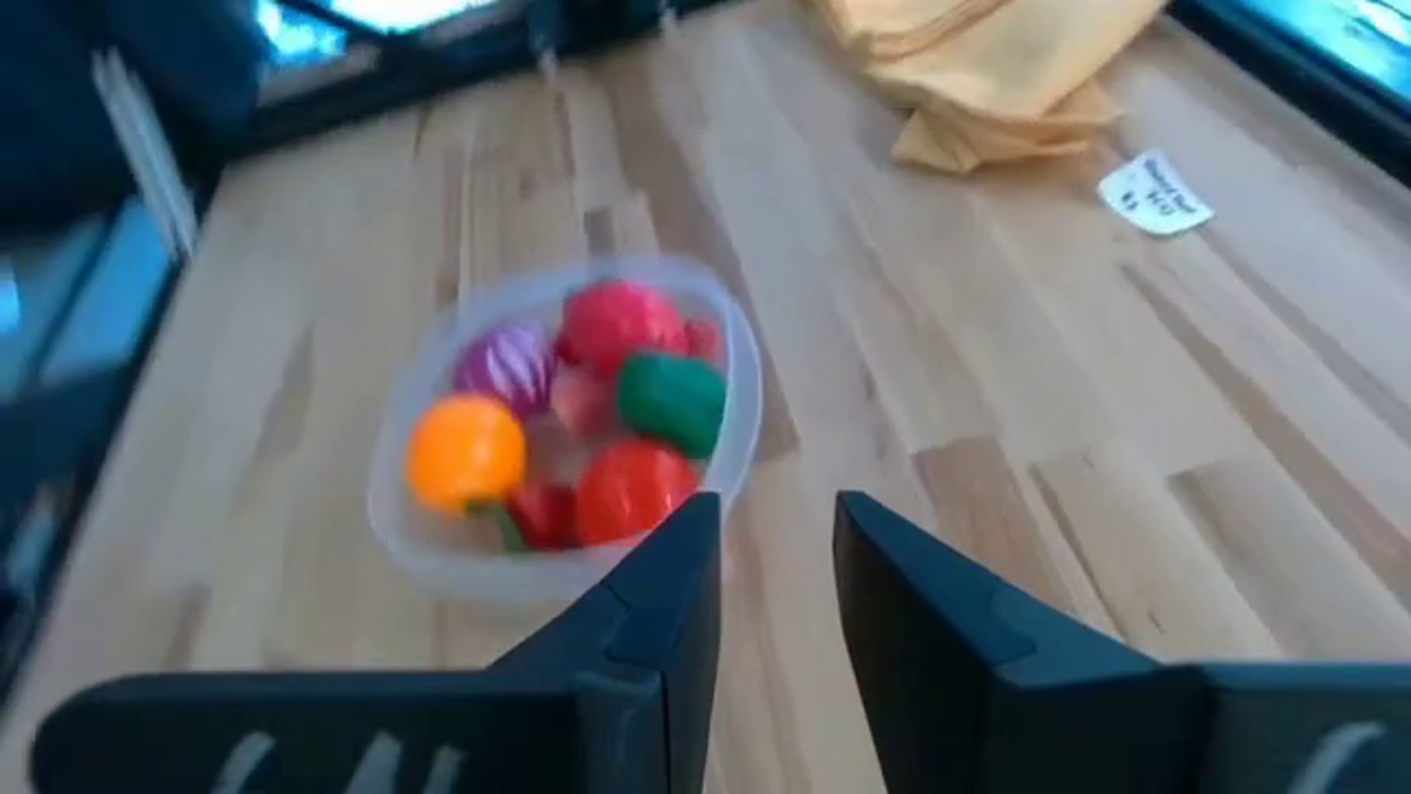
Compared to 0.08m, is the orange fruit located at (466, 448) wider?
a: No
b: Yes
a
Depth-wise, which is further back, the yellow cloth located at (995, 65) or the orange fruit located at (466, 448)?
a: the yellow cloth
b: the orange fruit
a
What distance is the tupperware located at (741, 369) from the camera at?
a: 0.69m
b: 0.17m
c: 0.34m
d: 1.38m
c
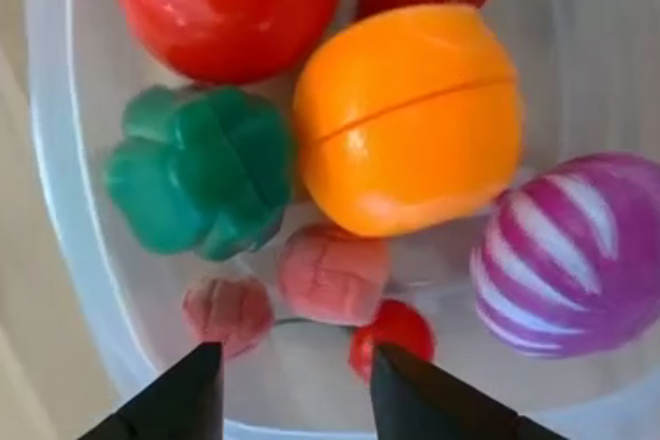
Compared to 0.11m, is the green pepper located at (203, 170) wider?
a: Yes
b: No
b
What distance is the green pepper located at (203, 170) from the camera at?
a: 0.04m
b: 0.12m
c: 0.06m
b
